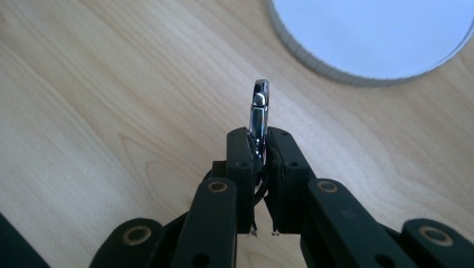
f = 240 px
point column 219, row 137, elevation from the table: 0mm
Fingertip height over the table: 73mm
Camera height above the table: 185mm
